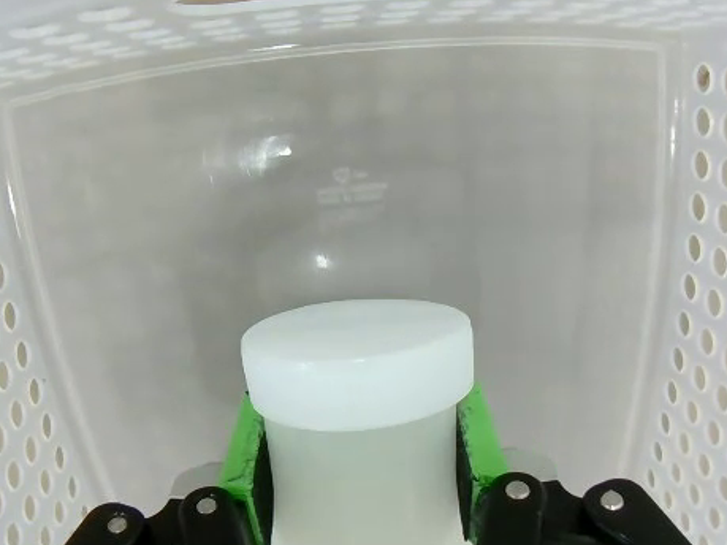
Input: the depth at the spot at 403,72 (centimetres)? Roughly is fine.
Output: It's roughly 14 centimetres from the lens.
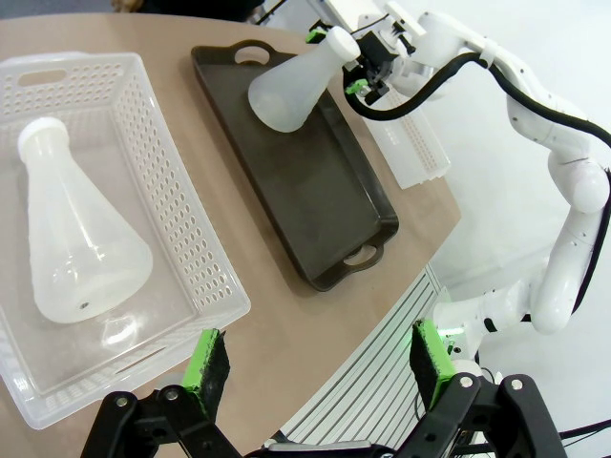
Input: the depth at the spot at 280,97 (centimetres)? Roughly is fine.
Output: It's roughly 47 centimetres from the lens.
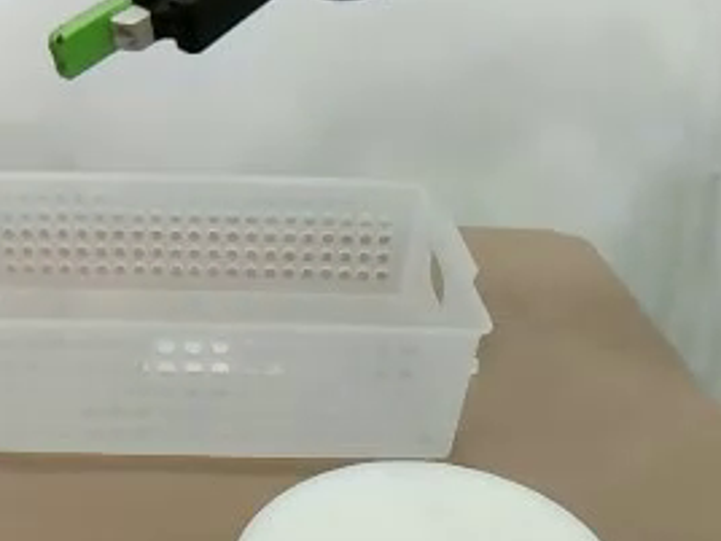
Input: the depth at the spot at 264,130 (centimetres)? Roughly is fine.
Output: It's roughly 138 centimetres from the lens.
